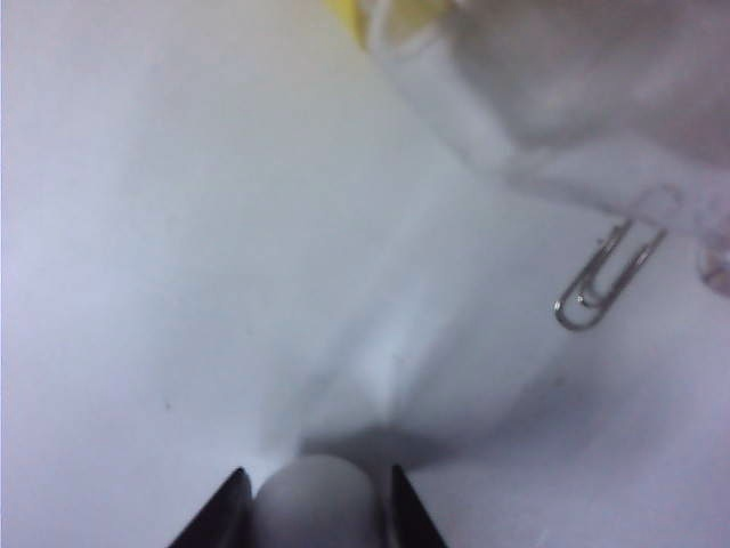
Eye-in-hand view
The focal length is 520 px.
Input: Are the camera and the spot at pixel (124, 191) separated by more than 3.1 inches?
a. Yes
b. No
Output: a
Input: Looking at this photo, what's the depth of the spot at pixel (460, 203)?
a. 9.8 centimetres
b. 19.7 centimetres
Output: a
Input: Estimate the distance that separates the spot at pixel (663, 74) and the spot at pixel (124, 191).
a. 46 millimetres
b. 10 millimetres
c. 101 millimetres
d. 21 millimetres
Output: c
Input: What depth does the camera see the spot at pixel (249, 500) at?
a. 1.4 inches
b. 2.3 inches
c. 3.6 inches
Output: c
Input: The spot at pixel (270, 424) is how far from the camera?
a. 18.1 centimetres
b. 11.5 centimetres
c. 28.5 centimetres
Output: b
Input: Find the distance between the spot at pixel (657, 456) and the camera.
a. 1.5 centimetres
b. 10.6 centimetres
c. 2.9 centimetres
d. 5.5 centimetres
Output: b
